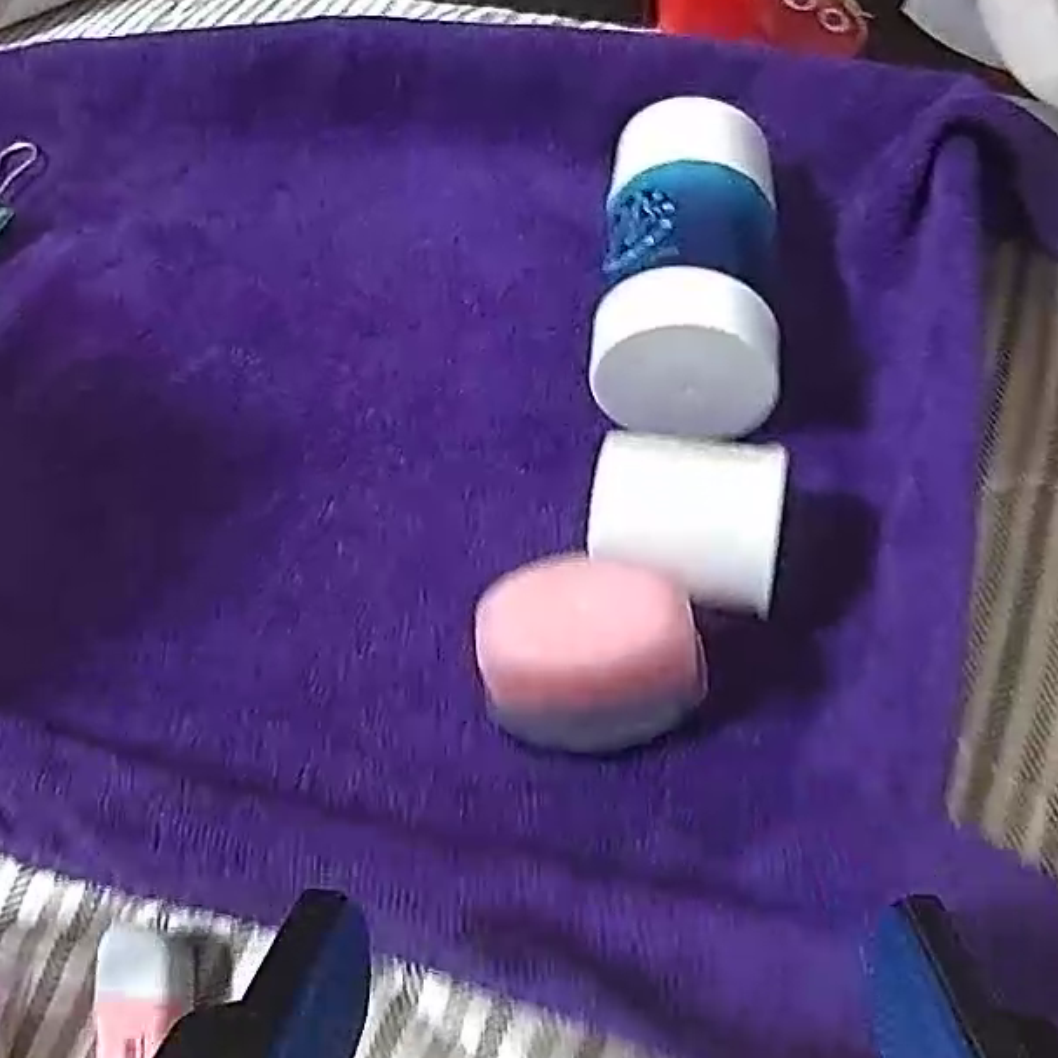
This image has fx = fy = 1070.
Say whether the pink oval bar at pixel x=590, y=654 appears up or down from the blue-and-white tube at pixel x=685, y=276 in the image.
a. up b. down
b
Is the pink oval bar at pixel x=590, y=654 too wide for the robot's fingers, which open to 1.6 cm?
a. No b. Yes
b
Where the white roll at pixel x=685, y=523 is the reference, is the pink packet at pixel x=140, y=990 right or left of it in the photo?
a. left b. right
a
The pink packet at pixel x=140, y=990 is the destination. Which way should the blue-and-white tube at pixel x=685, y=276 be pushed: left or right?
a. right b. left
b
